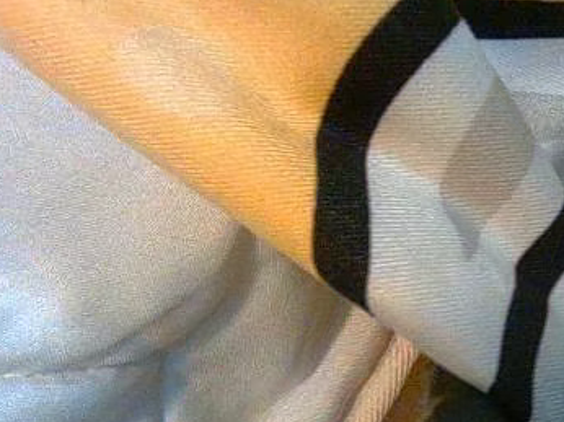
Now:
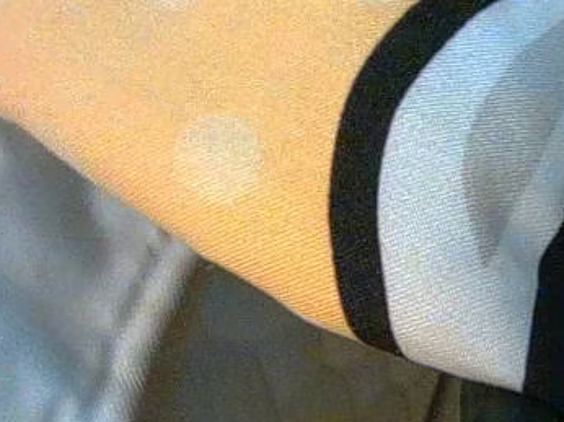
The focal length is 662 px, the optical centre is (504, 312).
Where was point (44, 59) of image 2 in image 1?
out of view
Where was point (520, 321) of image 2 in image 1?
moved
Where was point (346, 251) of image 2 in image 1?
on the gripper
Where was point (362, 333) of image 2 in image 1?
on the gripper
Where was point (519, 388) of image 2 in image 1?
moved
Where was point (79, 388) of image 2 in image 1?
out of view
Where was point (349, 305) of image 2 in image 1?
on the gripper
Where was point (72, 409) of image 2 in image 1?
out of view
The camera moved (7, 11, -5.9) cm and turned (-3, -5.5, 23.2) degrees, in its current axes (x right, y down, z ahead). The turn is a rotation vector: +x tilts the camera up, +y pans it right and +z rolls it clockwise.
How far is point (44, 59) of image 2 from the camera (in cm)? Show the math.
Same point in image 1: out of view, so can't triangulate
Depth ≈ 8.9 cm
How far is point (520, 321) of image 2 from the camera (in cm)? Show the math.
Same point in image 1: it moved, so can't triangulate
Depth ≈ 7.5 cm
